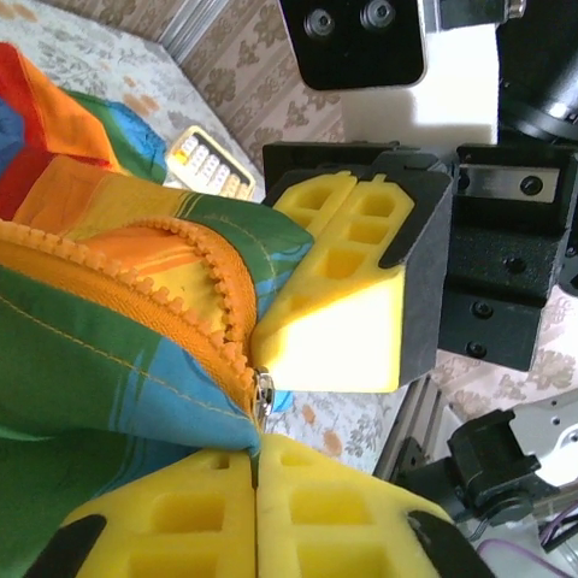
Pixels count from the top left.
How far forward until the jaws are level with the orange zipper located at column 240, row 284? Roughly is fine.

Estimated 1 in.

